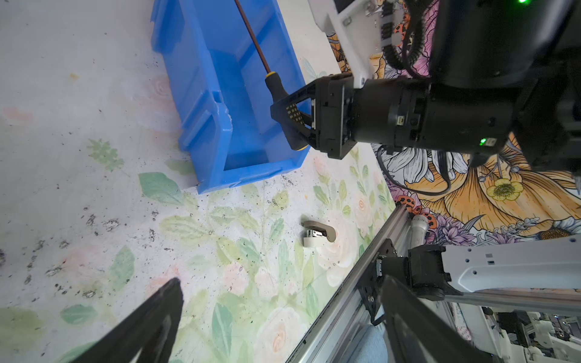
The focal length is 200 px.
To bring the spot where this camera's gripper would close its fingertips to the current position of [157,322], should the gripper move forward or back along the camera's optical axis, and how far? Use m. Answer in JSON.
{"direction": "back", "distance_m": 0.019}

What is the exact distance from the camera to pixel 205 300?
0.781 feet

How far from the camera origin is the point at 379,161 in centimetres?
72.4

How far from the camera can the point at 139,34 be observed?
0.273 m

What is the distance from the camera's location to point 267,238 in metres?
0.314

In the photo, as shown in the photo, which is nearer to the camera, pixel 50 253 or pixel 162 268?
pixel 50 253

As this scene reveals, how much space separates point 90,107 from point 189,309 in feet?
0.756

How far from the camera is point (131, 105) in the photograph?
0.244m

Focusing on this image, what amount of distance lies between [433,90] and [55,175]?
13.01 inches

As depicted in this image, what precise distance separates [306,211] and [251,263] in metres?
0.142

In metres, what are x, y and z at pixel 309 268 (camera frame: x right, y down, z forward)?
(0.044, 0.150, 0.353)

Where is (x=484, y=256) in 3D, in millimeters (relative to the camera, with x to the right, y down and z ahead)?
(322, 122, 326)

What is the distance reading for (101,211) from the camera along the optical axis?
0.659ft

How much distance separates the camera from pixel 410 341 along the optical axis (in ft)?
0.264

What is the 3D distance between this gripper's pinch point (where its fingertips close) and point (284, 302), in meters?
0.244

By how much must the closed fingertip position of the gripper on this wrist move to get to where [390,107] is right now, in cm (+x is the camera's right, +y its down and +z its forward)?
(8.9, -10.3, 7.4)

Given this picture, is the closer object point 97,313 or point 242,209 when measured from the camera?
point 97,313

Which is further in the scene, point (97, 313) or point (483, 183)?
point (483, 183)

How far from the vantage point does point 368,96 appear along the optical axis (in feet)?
0.584

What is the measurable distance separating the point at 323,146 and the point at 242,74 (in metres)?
0.260

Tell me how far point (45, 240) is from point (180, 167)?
0.128 m

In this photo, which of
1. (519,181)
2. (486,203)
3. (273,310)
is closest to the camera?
(273,310)

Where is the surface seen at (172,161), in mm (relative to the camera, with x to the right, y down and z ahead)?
(-140, -16, 256)

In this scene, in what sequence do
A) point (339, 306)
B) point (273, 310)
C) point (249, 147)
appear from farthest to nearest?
point (339, 306) → point (249, 147) → point (273, 310)

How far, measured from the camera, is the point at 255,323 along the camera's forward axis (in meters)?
0.268

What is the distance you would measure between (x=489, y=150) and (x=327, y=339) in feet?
1.105

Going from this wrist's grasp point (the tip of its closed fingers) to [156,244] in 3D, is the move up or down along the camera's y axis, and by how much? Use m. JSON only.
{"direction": "down", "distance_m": 0.020}
